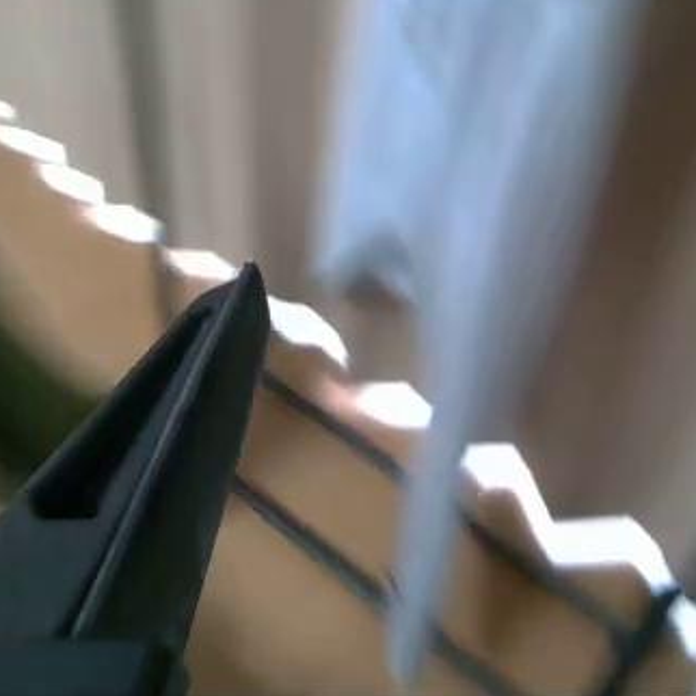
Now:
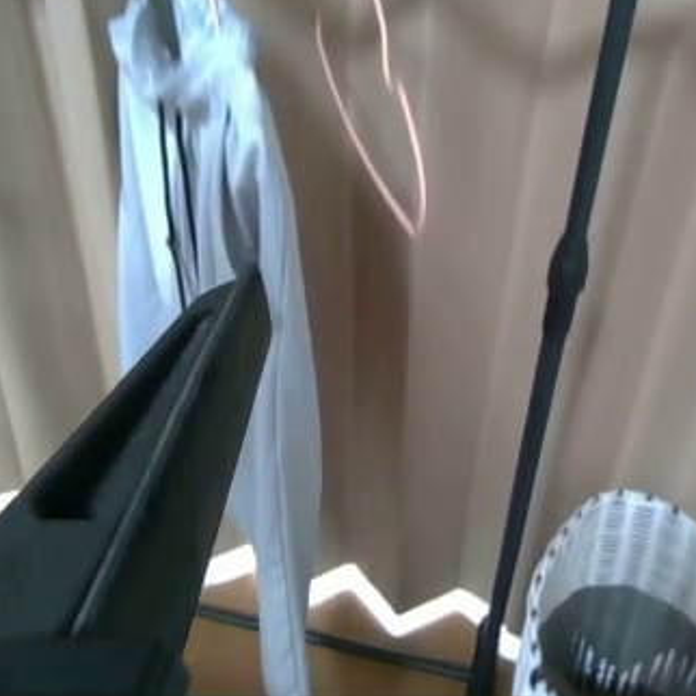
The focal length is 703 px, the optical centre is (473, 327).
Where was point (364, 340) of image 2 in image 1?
[636, 162]
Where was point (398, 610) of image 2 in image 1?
[558, 519]
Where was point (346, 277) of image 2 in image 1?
[643, 60]
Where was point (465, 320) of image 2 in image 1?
out of view
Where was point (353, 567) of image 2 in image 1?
[524, 461]
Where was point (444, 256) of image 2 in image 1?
out of view
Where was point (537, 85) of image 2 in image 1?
out of view
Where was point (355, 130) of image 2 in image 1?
out of view
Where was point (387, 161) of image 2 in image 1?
out of view
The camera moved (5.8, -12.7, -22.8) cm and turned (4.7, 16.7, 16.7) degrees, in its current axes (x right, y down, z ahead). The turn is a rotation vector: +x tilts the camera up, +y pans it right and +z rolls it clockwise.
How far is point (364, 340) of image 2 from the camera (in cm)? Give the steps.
Match in image 1: (636, 162)
Lens distortion: small
Corrected for the turn = (636, 162) rotated by (-4.7, -16.7, -16.7) degrees = (386, 214)
Parallax in y = 214 - 340 = -126 px
Pixels from centre = 214 - 327 = -113 px
Depth = (focal length × move down - pixels from centre × move ahead) / parallax = (703 × (-12.7) - (-113) × (-22.8)) / (-126) = (-8928.1 - 2576.4) / (-126) = -11504.5 / (-126) = 91.3 cm
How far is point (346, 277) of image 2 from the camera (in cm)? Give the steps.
Match in image 1: (643, 60)
Lens distortion: small
Corrected for the turn = (643, 60) rotated by (-4.7, -16.7, -16.7) degrees = (364, 120)
Parallax in y = 120 - 277 = -157 px
Pixels from centre = 120 - 327 = -207 px
Depth = (focal length × move down - pixels from centre × move ahead) / parallax = (703 × (-12.7) - (-207) × (-22.8)) / (-157) = (-8928.1 - 4719.6) / (-157) = -13647.7 / (-157) = 86.9 cm
